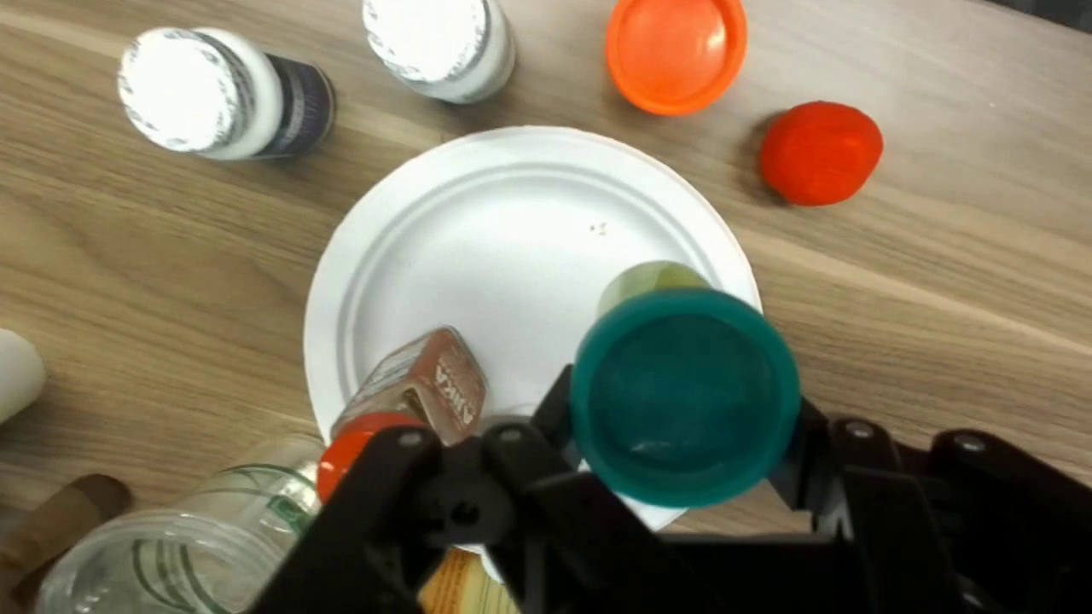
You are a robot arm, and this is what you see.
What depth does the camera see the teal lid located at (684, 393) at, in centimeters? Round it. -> roughly 15cm
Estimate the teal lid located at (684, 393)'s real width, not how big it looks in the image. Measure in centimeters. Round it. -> roughly 5cm
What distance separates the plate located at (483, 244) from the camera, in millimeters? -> roughly 301mm
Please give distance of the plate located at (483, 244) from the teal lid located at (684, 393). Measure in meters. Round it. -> roughly 0.17m
